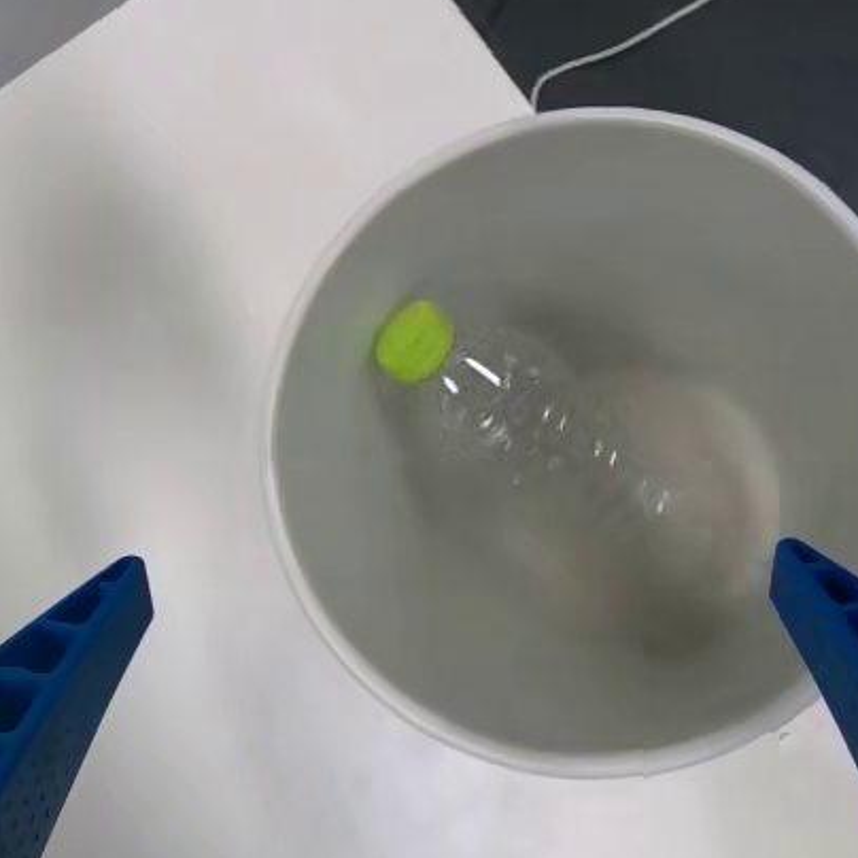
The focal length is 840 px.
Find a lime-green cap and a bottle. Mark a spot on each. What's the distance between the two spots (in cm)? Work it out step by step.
Lime-green cap: at (415, 340), depth ≈ 33.4 cm
Bottle: at (606, 529), depth ≈ 44.5 cm
Gap in the image plane ≈ 13.9 cm
Depth gap = 44.5 - 33.4 = 11.1 cm
Total distance = √(gap in the image plane² + depth gap²) = √(13.9² + 11.1²) = 17.8 cm
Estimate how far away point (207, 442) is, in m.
0.558
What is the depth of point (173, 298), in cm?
60.4
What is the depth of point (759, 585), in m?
0.407
